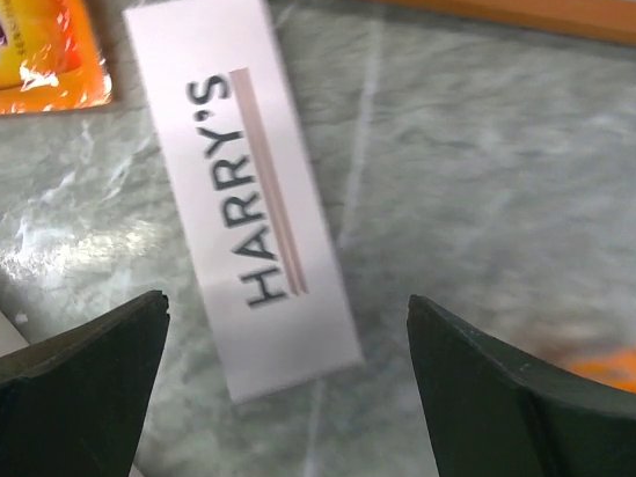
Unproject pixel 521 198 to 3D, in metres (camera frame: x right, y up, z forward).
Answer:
(0.109, 0.021, 0.246)

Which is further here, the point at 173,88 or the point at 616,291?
the point at 616,291

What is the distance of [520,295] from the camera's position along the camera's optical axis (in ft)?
0.796

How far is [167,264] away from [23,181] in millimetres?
74

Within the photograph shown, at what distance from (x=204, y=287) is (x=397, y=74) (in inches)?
5.76

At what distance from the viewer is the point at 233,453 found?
0.210 meters

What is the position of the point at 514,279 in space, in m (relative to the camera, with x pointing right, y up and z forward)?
(0.105, -0.022, 0.243)

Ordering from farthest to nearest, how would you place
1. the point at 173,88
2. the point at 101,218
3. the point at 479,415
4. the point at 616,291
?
the point at 616,291 > the point at 101,218 > the point at 173,88 > the point at 479,415

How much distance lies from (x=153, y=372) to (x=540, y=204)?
0.213 m

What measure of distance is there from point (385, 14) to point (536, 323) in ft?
0.595

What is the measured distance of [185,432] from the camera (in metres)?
0.207

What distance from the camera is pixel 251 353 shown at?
0.183 metres

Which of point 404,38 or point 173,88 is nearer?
point 173,88

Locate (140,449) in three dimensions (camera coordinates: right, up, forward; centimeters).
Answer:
(-8.2, -9.7, 20.2)

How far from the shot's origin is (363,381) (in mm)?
224

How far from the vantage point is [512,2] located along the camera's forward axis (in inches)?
8.76

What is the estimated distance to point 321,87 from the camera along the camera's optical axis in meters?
0.228

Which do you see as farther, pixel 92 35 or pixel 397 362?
pixel 397 362

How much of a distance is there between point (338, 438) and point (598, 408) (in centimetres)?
18.0

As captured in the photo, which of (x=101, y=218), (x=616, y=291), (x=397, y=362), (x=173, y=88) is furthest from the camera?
(x=616, y=291)

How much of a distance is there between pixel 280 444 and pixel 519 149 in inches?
7.72

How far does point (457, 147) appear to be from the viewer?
0.240 m

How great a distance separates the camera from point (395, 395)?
0.227 meters
